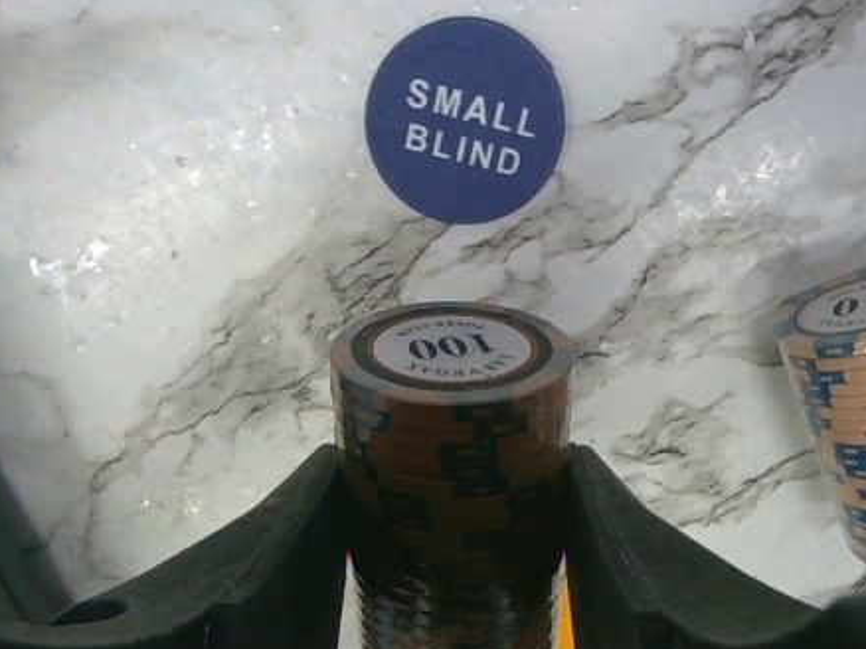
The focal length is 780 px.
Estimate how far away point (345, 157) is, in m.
0.190
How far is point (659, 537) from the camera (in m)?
0.096
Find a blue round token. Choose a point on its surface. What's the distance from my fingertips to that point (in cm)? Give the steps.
Where the fingertips would meet: pixel (463, 465), depth ≈ 14.9 cm
Blue round token: pixel (463, 105), depth ≈ 18.4 cm
Forward = object depth - fingertip depth = 18.4 - 14.9 = 3.5 cm
Right of the fingertips ≈ -0.1 cm
Down from the fingertips ≈ -8.1 cm
Straight-line distance = √(forward² + right² + down²) = √(3.5² + (-0.1)² + (-8.1)²) = 8.8 cm
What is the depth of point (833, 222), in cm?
19.5
